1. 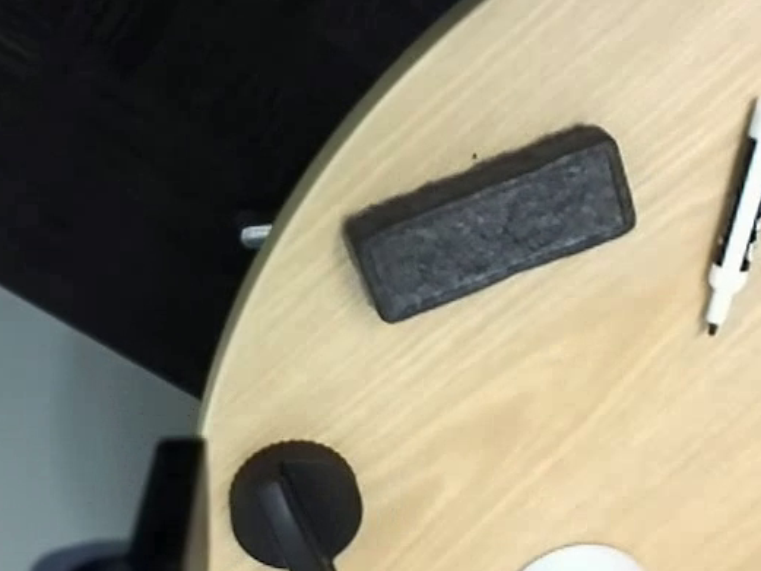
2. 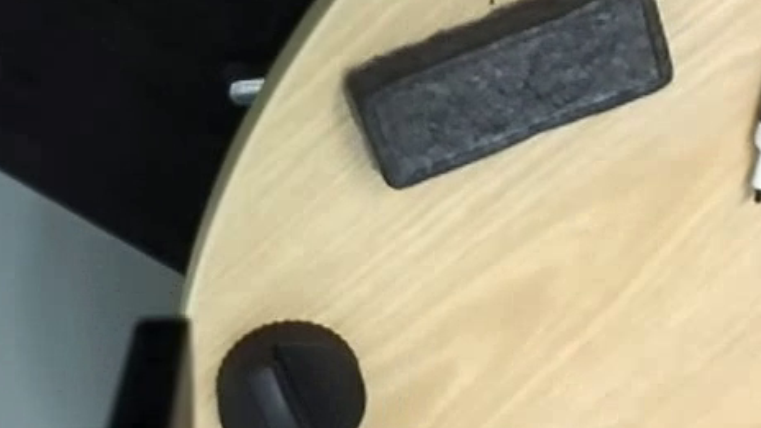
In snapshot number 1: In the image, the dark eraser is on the right.
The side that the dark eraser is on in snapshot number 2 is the right.
